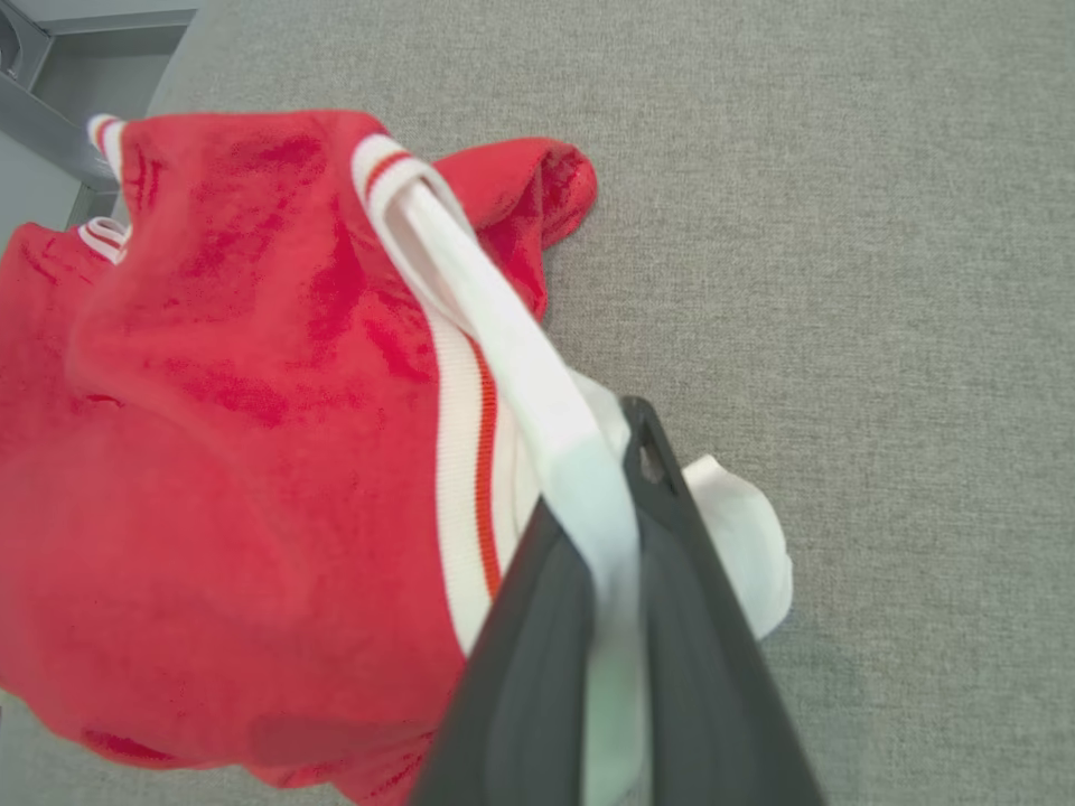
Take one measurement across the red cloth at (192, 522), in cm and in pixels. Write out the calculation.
Real size ≈ 17.5 cm
Endpoints: (156, 119), (214, 765)
Size in pixels = √((214 - 156)² + (765 - 119)²) = 649 px
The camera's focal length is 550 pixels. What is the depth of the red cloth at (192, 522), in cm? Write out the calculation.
Depth = focal length × real size / size in pixels = 550 × 17.5 / 649 = 14.8 cm
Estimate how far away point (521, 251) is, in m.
0.168
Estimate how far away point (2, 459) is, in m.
0.174
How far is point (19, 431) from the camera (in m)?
0.182
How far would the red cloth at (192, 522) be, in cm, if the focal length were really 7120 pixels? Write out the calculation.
Depth = focal length × real size / size in pixels = 7120 × 17.5 / 649 = 192.0 cm
